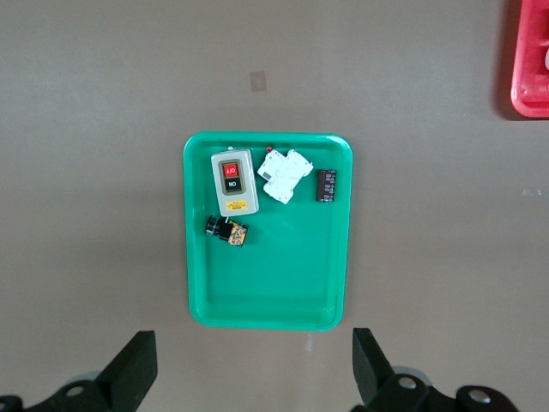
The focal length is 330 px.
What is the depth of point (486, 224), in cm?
55.2
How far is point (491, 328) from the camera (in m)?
0.591
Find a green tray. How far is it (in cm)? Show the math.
Pixel: (280, 281)
Edge pixels: (261, 328), (268, 132)
Size in the image = √((268 - 261)² + (328 - 132)²) = 196 px
Actual size ≈ 33.1 cm
Depth = focal length × actual size / size in the image = 330 × 33.1 / 196 = 55.7 cm
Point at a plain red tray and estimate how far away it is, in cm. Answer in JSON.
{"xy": [530, 73], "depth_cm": 50.0}
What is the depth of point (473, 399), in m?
0.093
